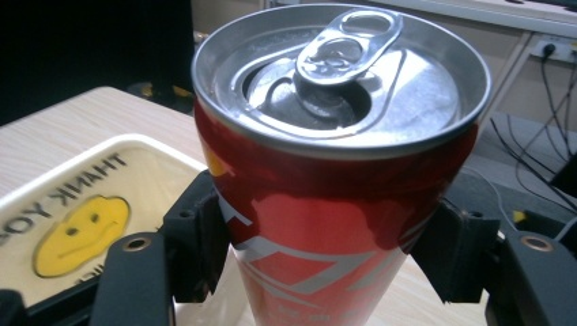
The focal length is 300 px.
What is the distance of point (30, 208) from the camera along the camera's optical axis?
22.0cm

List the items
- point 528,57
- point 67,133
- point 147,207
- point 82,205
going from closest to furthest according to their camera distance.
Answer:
point 82,205 → point 147,207 → point 67,133 → point 528,57

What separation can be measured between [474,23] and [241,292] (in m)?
1.41

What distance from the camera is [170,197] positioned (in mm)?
292

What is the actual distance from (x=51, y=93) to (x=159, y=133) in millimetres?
860

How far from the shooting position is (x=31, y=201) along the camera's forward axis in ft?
0.72

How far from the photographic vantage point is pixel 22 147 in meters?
0.47

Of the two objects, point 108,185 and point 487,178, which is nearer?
point 108,185

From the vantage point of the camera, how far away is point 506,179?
4.830ft

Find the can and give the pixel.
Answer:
[340,177]

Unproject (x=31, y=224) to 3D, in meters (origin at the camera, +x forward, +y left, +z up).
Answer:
(0.224, 0.195, -0.047)

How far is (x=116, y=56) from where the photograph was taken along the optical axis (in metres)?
1.27

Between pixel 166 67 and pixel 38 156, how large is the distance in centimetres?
112.0

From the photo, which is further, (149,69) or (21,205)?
(149,69)

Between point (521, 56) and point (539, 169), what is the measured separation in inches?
27.61

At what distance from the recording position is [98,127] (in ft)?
1.71

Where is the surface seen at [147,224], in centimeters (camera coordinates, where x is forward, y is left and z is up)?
(32.5, 15.5, -6.9)

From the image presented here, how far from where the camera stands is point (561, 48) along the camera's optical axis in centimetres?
111.2
